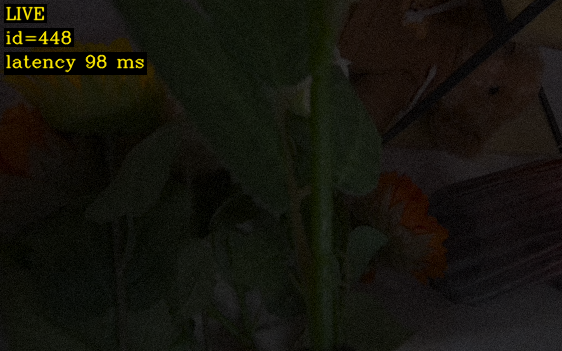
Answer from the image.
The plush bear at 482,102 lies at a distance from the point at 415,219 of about 150 mm.
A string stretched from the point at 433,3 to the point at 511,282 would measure 229 mm.
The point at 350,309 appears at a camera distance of 267 mm.
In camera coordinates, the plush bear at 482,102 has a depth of 330 mm.
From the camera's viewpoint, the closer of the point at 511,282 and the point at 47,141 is the point at 47,141.
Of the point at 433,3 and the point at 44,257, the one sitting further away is the point at 433,3.
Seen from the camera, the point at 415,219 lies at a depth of 260 mm.
